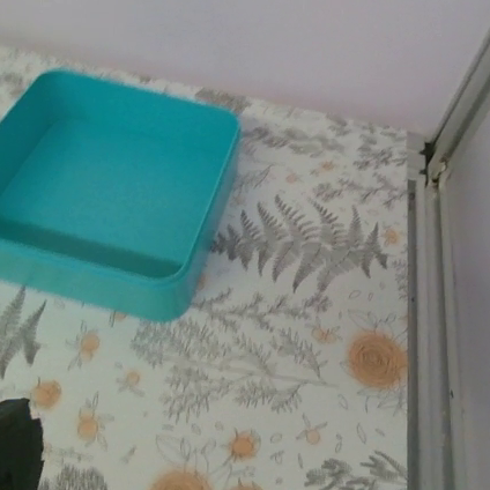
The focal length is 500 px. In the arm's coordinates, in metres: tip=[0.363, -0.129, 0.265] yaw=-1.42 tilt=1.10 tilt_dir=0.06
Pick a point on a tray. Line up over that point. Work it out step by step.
Tray: at (80, 207)
Going straight down, the gripper lands: below the image
Offset right in the image ≈ -0.134 m
Offset up in the image ≈ 0.250 m
Image right, in the arm's axes = (cos(yaw), sin(yaw)) = (cos(-1.42), sin(-1.42)) = (0.150, -0.989)
Image up, in the arm's axes = (-sin(yaw), cos(yaw)) = (0.989, 0.150)
Move = offset right × image right + offset up × image up = -0.134 × (0.150, -0.989) + 0.250 × (0.989, 0.150) = (0.227, 0.170) m
Goal = tip + move = (0.363, -0.129) + (0.227, 0.170) = (0.590, 0.041) m
Distance to move = √(0.227² + 0.170²) = 0.284 m
Lined up already (within 0.02 m)? 0.284 ≥ 0.02, so no
